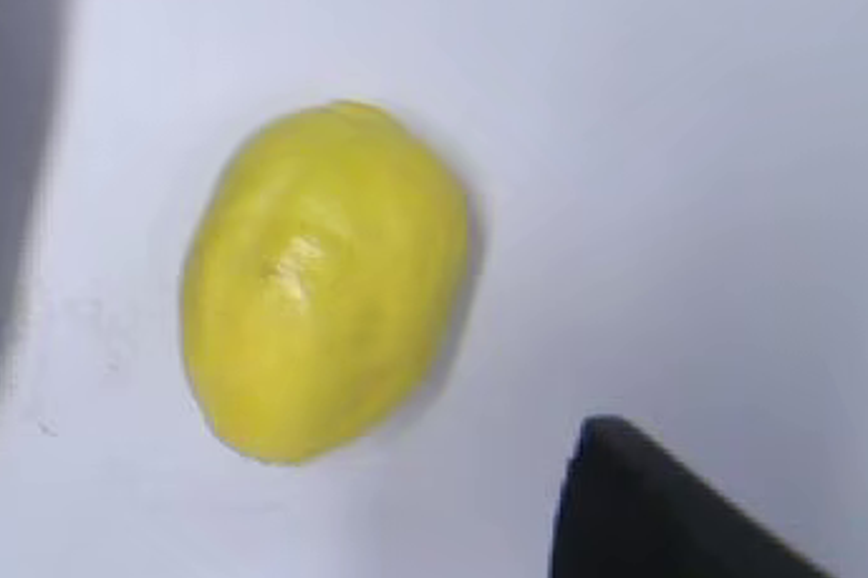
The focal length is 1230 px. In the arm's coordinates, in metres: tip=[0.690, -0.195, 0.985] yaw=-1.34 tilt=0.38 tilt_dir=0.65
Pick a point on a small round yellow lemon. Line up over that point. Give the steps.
Small round yellow lemon: at (324, 281)
Where the gripper would land: (352, 332)
Offset right in the image ≈ -0.007 m
Offset up in the image ≈ 0.011 m
Image right, in the arm's axes = (cos(yaw), sin(yaw)) = (cos(-1.34), sin(-1.34)) = (0.229, -0.973)
Image up, in the arm's axes = (-sin(yaw), cos(yaw)) = (0.973, 0.229)
Move = offset right × image right + offset up × image up = -0.007 × (0.229, -0.973) + 0.011 × (0.973, 0.229) = (0.009, 0.009) m
Goal = tip + move = (0.690, -0.195) + (0.009, 0.009) = (0.699, -0.186) m
Length of the move = √(0.009² + 0.009²) = 0.013 m
Lined up to begin with (within 0.02 m)? 0.013 < 0.02, so yes
